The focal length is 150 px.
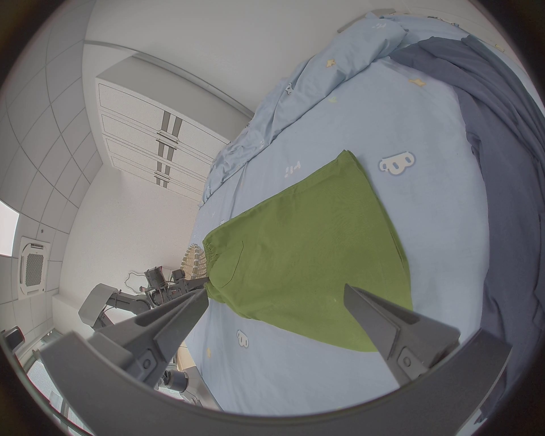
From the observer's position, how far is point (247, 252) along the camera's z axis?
12.93 inches

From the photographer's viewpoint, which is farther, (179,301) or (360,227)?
(360,227)

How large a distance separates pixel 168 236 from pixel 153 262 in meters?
0.690

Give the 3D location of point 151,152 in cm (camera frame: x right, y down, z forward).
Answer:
(-139.4, -76.4, 132.3)

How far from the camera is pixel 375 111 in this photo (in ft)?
0.658

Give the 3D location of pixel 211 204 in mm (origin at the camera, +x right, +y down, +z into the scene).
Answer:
(-399, -92, 934)

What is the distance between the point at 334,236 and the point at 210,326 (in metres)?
0.475

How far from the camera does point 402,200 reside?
5.60 inches

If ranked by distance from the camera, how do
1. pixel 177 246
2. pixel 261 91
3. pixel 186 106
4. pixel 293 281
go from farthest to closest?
pixel 177 246 > pixel 261 91 > pixel 186 106 > pixel 293 281

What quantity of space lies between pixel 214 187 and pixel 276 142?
2.038ft

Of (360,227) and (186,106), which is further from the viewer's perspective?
(186,106)

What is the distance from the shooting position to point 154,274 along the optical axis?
1.185 ft

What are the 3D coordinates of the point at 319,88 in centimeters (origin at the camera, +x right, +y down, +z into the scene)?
(14.5, -39.2, 33.9)

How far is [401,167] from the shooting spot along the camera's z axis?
15.2 centimetres

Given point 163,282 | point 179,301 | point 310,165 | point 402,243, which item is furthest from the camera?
point 163,282

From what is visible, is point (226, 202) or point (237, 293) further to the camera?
point (226, 202)

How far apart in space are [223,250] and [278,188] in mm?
239

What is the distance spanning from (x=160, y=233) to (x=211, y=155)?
204.5 centimetres

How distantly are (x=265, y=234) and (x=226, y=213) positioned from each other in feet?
1.157

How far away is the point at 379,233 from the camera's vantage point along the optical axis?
15.1 cm

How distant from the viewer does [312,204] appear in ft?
0.817

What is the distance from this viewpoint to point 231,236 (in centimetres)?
40.5

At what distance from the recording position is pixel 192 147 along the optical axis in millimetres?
1274
